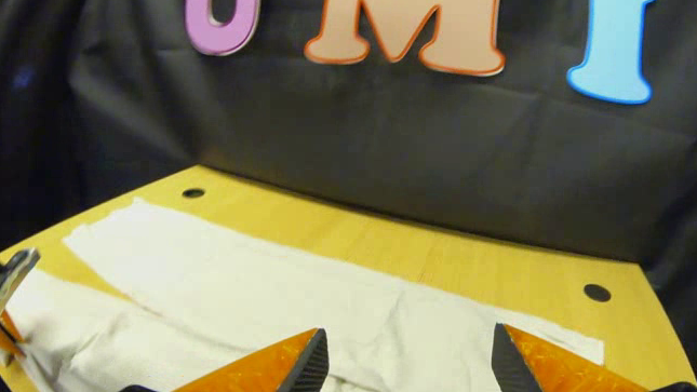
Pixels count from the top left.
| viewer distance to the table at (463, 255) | 56.5cm |
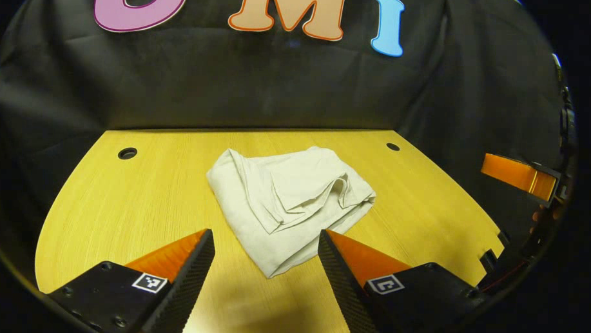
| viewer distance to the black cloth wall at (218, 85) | 40.5cm |
